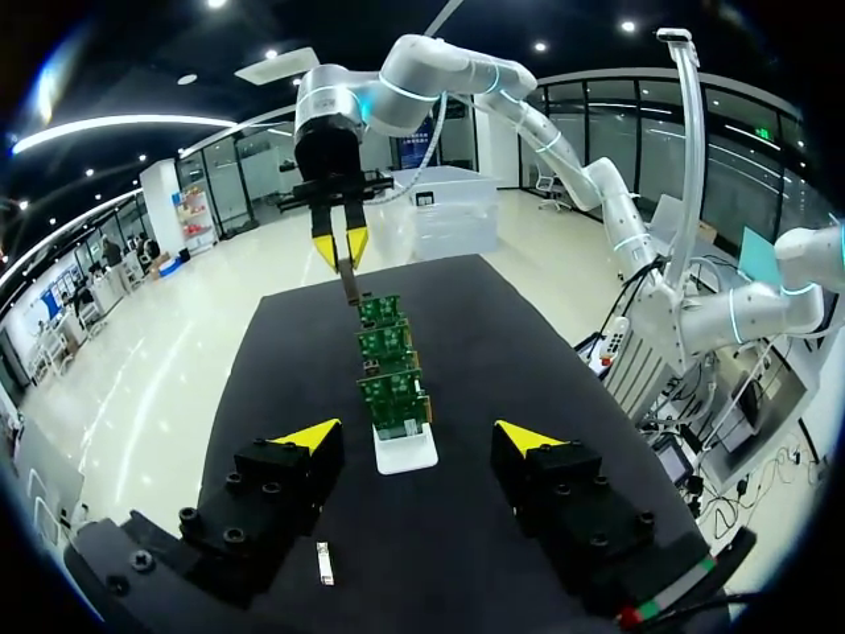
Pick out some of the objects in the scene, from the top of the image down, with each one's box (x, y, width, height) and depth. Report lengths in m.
- white storage box: [392, 166, 106, 94], 2.401 m
- office chair: [535, 166, 34, 45], 4.361 m
- white plastic stand: [372, 423, 66, 53], 0.340 m

